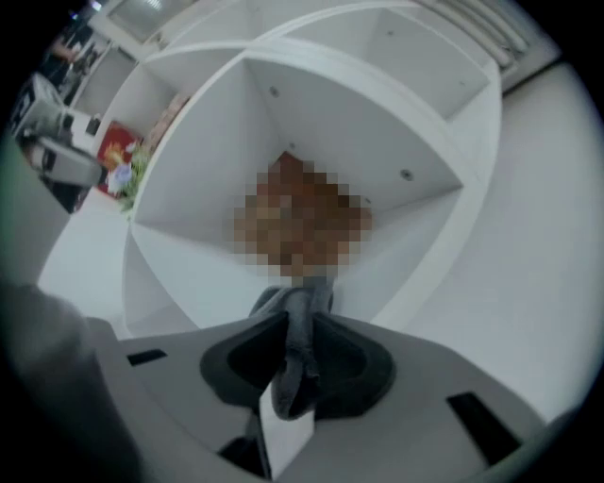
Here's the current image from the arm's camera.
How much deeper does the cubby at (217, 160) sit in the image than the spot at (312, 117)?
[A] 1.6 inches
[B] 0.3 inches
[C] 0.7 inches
A
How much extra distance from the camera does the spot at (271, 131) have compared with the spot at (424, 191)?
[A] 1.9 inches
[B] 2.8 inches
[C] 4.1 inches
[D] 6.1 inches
C
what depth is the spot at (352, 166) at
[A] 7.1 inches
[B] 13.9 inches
A
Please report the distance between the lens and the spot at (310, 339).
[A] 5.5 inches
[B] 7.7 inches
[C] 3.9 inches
C
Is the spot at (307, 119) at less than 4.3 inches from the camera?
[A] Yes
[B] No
B
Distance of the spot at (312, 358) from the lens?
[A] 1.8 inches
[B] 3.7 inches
B
